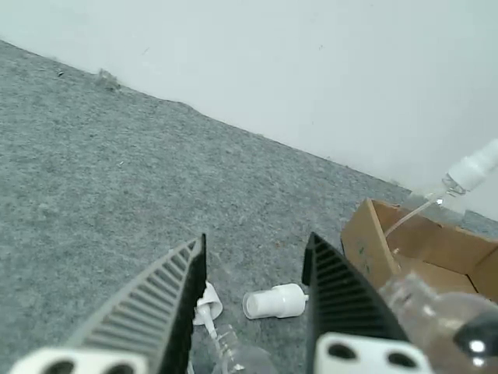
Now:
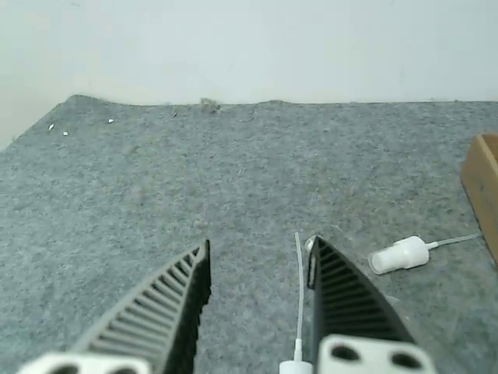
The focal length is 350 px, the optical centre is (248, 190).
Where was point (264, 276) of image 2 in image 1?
hidden
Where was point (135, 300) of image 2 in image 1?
on the gripper
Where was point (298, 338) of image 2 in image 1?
out of view
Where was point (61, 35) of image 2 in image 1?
out of view
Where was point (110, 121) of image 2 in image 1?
out of view
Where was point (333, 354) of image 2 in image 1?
on the gripper
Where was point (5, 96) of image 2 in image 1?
out of view
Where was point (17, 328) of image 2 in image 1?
out of view
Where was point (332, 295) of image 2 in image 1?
on the gripper
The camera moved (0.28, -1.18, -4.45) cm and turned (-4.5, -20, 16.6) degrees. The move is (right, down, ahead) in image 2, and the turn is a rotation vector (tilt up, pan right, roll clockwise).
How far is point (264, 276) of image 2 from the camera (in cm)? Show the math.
In image 1: hidden, so can't triangulate
Estimated depth ≈ 27.5 cm
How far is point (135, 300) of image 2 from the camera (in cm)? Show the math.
In image 1: it moves with the camera, so can't triangulate
Estimated depth ≈ 9.1 cm
